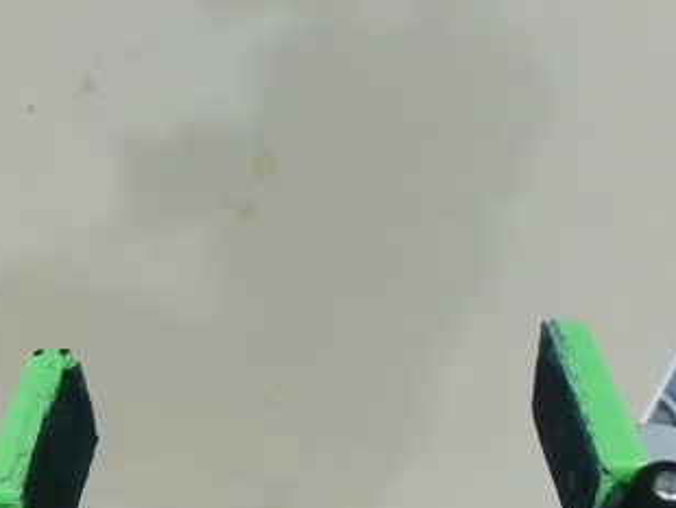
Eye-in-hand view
Q: Report the depth value at the spot at pixel (x=199, y=437).
A: ~14.3 in
Q: From the viewpoint of this shot, is the spot at pixel (x=592, y=158) under 10 in away? True or false?
A: false
Q: Along the viewing direction, how far away is the spot at pixel (x=275, y=339)?
A: ~13.8 in
Q: Say how far the spot at pixel (x=275, y=339) is from the spot at pixel (x=33, y=66).
A: ~6.2 in
Q: Depth to the spot at pixel (x=334, y=352), please.
A: ~14.1 in
Q: How far does the spot at pixel (x=121, y=125) sit from the spot at pixel (x=592, y=158)?
A: ~8.1 in
